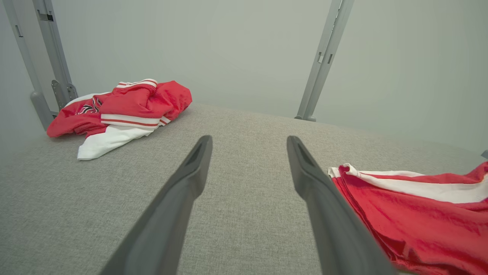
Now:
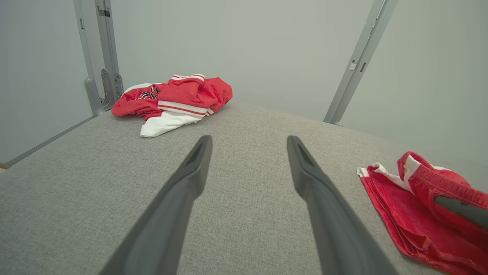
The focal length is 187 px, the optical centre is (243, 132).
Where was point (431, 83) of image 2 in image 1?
[395, 70]
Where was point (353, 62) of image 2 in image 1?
[320, 55]
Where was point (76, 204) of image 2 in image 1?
out of view
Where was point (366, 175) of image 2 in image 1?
[338, 175]
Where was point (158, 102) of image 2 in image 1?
[101, 116]
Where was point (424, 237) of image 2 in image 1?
[403, 243]
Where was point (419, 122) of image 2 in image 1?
[387, 108]
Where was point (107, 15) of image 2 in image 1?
[51, 19]
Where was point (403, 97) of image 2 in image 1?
[370, 85]
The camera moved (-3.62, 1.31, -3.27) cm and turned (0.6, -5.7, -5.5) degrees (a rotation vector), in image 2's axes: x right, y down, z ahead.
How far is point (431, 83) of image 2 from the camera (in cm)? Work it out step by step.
In image 1: (395, 70)
Lens distortion: too large to triangulate
Depth by eye ≈ 66.8 cm
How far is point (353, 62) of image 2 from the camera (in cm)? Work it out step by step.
In image 1: (320, 55)
Lens distortion: small
Corrected for the turn = (320, 55) rotated by (-0.6, 5.7, 5.5) degrees = (350, 62)
Shift in x = 350 − 353 = -3 px, too small to triangulate
Depth by eye ≈ 68.5 cm
